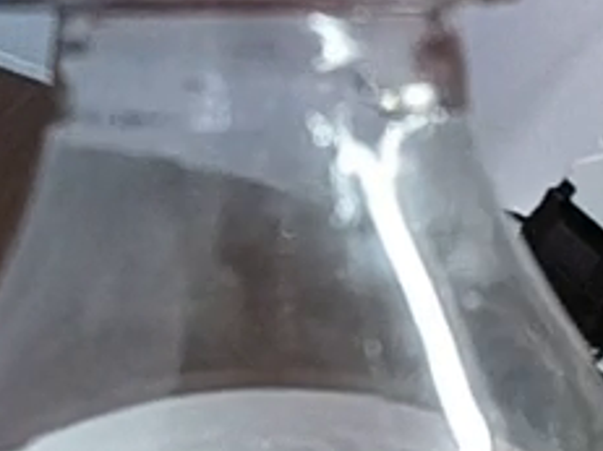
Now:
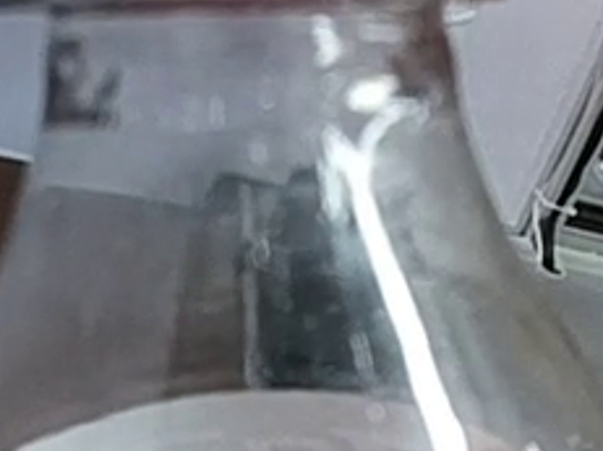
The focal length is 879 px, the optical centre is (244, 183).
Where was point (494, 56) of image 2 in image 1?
out of view
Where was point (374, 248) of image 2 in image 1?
moved
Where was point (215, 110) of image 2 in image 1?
moved
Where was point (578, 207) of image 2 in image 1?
out of view
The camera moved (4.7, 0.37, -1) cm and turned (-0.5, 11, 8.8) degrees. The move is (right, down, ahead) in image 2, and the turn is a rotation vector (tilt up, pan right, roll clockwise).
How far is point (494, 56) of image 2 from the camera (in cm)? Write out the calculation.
Match in image 1: out of view, so can't triangulate
Estimated depth ~ 72.8 cm
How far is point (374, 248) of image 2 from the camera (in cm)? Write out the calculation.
Match in image 1: it moved, so can't triangulate
Estimated depth ~ 5.5 cm
